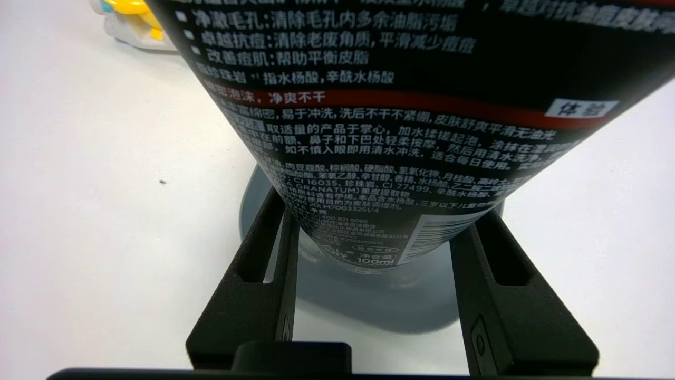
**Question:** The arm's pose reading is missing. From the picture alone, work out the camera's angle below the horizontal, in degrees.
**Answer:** 68 deg

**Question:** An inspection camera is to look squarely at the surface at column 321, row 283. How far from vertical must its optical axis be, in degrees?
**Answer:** 5 deg

